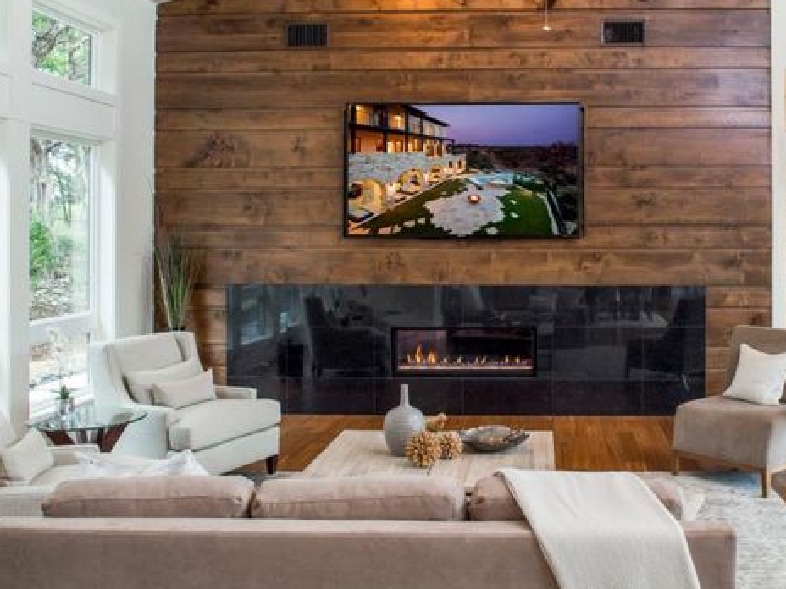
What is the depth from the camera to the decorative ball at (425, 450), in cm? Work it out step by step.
Edge pixels: (424, 430), (425, 469)
Real size across the line of sight ≈ 18.1 cm
Size in the image = √((425 − 424)² + (469 − 430)²) = 39 px
Focal length ≈ 960 px
Depth = focal length × real size ÷ size in the image = 960 × 18.1 ÷ 39 = 445.5 cm
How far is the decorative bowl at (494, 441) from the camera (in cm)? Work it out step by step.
Edge pixels: (459, 435), (529, 435)
Real size across the line of sight ≈ 34.6 cm
Size in the image = 529 − 459 = 70 px
Depth = focal length × real size ÷ size in the image = 960 × 34.6 ÷ 70 = 474.5 cm
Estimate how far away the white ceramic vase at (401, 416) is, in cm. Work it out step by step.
Edge pixels: (406, 383), (395, 456)
Real size across the line of sight ≈ 35.9 cm
Size in the image = √((406 − 395)² + (456 − 383)²) = 74 px
Depth = focal length × real size ÷ size in the image = 960 × 35.9 ÷ 74 = 465.7 cm
